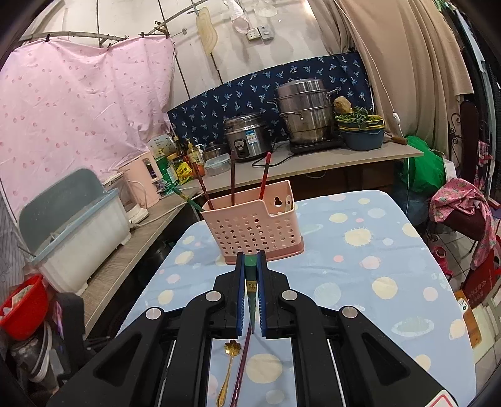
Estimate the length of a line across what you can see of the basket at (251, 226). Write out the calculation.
Real size ≈ 17.9 cm
Edge pixels: (213, 237), (296, 216)
Apparent size = sqrt((296 - 213)^2 + (237 - 216)^2) = 86 px
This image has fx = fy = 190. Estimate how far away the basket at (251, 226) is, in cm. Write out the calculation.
Distance from the camera = focal length * real size / apparent size = 190 * 17.9 / 86 = 39.5 cm
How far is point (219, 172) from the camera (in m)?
1.039
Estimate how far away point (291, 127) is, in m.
0.894
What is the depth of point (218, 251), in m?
0.502
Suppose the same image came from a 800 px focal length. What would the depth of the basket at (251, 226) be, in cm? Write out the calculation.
Distance from the camera = focal length * real size / apparent size = 800 * 17.9 / 86 = 166.5 cm
